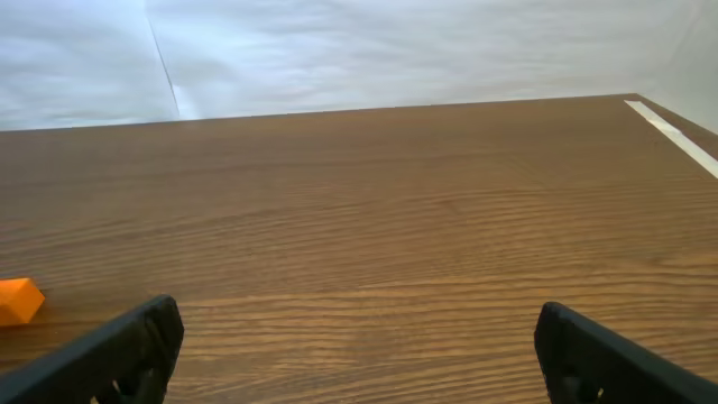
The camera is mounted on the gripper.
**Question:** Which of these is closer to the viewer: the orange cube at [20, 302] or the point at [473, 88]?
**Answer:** orange cube at [20, 302]

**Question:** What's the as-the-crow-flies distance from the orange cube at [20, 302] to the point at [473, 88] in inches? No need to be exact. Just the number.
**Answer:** 25

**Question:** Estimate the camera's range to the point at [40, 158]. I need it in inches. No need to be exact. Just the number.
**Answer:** 20

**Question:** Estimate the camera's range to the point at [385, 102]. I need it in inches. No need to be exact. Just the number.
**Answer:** 25

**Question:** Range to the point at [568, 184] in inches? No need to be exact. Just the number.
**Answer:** 17

